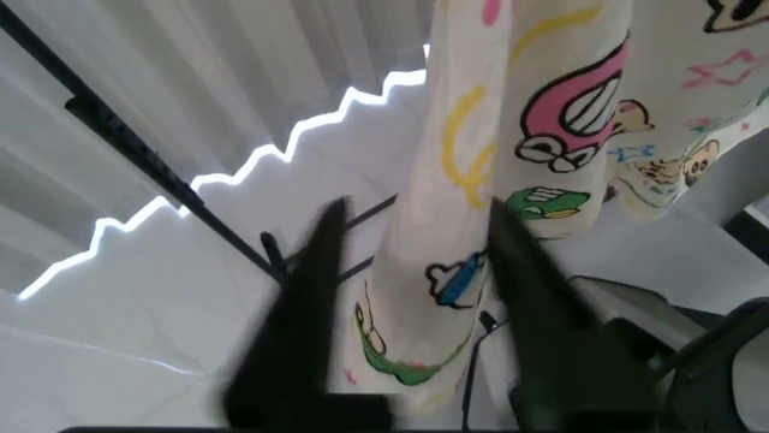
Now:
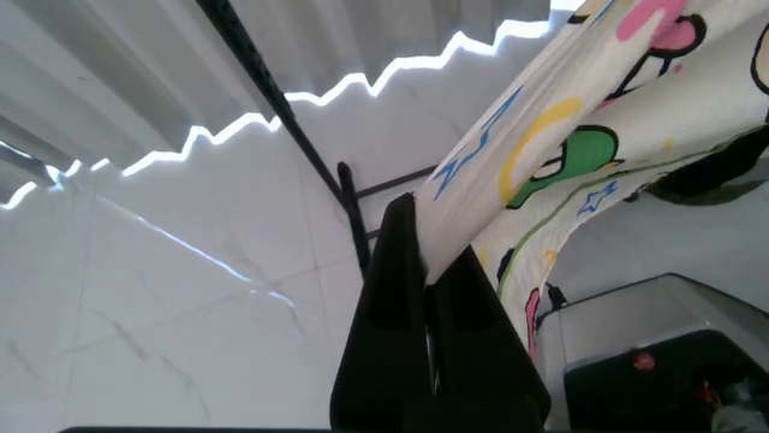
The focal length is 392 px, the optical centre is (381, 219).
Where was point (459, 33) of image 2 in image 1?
[351, 88]
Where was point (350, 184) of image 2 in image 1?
[276, 252]
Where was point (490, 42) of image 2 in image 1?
[379, 93]
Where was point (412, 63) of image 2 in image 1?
[314, 122]
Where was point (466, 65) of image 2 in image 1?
[363, 116]
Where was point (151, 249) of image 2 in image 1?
[67, 368]
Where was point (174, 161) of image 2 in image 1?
[82, 262]
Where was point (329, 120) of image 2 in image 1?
[245, 192]
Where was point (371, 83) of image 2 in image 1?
[283, 150]
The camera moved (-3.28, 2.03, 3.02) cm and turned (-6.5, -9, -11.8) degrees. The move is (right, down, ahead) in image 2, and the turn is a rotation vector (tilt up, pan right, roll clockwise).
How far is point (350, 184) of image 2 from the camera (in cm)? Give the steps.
In image 1: (276, 252)
Lens distortion: small
With the camera's turn undone = (276, 252) rotated by (6.5, 9, 11.8) degrees = (340, 192)
Disparity in x = 340 - 350 = -10 px
Pixels from centre = 340 - 381 = -41 px
Depth = (focal length × move right - pixels from centre × move ahead) / disparity = (392 × (-3.28) - (-41) × 3.02) / (-10) = (-1285.76 - (-123.82)) / (-10) = -1161.94 / (-10) = 116.2 cm
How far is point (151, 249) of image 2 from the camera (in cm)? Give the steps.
In image 1: (67, 368)
Lens distortion: small
With the camera's turn undone = (67, 368) rotated by (6.5, 9, 11.8) degrees = (148, 255)
Disparity in y = 255 - 249 = 6 px, too small to triangulate
Depth ≈ 121.9 cm
